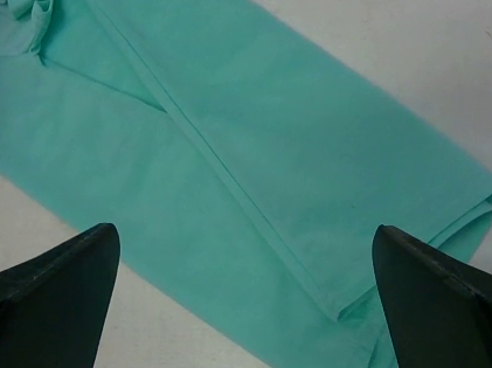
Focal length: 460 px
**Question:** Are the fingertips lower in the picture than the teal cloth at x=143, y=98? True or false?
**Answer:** True

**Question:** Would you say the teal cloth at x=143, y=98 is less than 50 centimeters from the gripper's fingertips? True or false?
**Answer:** True

